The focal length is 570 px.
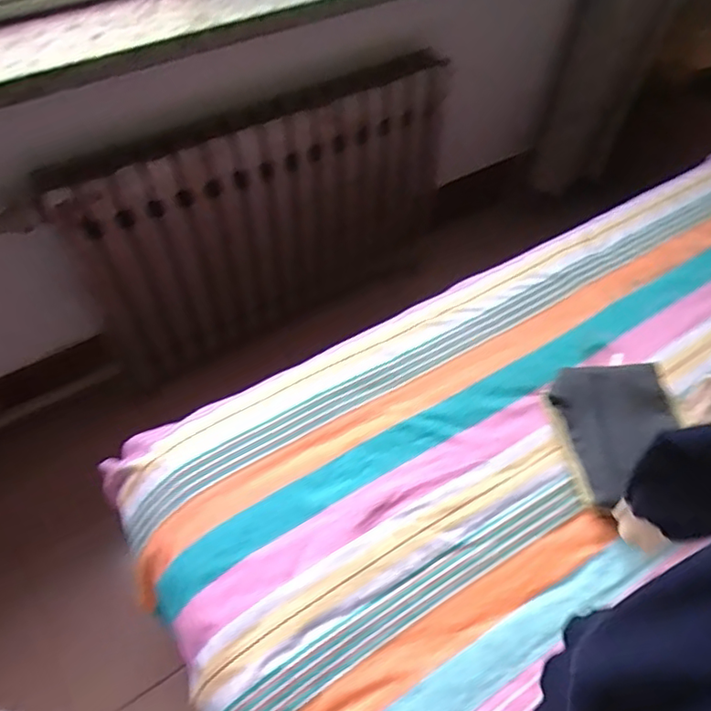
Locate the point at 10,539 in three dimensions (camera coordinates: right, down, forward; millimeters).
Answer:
(-765, 409, 1269)

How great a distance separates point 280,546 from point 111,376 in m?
0.806

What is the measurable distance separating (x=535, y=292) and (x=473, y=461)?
403 millimetres

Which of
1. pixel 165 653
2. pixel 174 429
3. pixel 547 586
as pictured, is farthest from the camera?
pixel 165 653

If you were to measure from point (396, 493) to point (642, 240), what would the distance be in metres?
0.817

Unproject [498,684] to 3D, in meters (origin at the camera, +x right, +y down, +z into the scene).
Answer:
(0.185, 0.425, 0.738)

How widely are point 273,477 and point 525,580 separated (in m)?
0.397

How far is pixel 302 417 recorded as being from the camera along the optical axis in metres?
0.945

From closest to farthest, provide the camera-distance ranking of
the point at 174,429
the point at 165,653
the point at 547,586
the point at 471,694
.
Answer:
the point at 471,694 < the point at 547,586 < the point at 174,429 < the point at 165,653

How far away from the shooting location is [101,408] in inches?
56.15

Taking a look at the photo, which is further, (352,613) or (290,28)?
(290,28)

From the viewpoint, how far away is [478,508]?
87.5 cm

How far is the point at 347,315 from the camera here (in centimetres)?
164.7

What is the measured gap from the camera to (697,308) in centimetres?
111.9

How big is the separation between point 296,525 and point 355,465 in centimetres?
12.7

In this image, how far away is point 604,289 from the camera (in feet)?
3.727

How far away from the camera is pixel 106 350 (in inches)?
53.96

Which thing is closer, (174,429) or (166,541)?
(166,541)

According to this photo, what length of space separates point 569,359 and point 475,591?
46.0 cm

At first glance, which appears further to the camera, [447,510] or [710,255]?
[710,255]

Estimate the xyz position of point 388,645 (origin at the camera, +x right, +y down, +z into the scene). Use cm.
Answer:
(4.4, 38.3, 75.6)

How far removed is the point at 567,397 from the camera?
3.046 ft

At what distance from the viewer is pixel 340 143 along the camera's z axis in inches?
54.30
